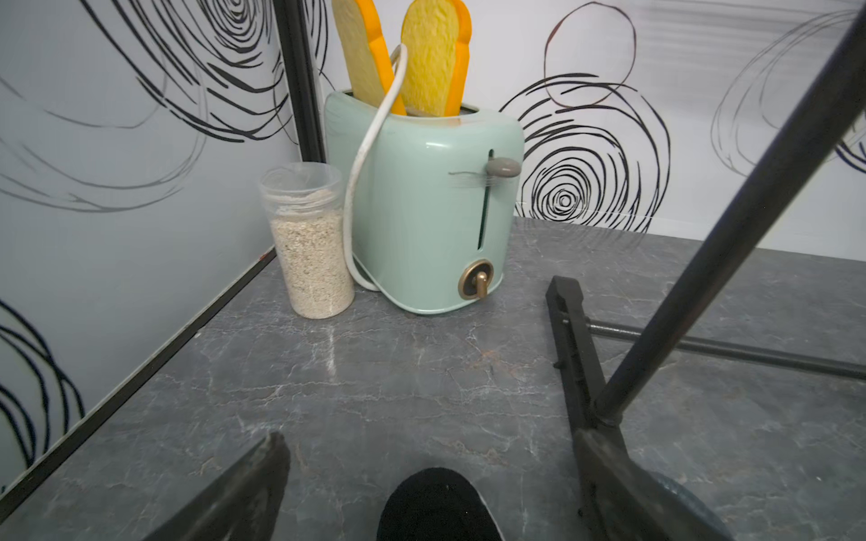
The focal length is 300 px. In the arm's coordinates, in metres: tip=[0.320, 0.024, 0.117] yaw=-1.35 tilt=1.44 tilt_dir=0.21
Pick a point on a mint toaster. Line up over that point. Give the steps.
Mint toaster: at (421, 210)
Spot straight below the gripper: below the image
Gap right in the image ~ -0.006 m
Gap up in the image ~ 0.161 m
Image right, in the arm's axes = (cos(yaw), sin(yaw)) = (cos(-1.35), sin(-1.35)) = (0.219, -0.976)
Image up, in the arm's axes = (-sin(yaw), cos(yaw)) = (0.976, 0.219)
Move = gap right * image right + gap up * image up = -0.006 * (0.219, -0.976) + 0.161 * (0.976, 0.219) = (0.156, 0.041) m
New position = tip + move = (0.320, 0.024) + (0.156, 0.041) = (0.476, 0.065) m
Length of the move = sqrt(0.156**2 + 0.041**2) = 0.161 m
Already lined up (within 0.02 m)? 0.161 >= 0.02, so no
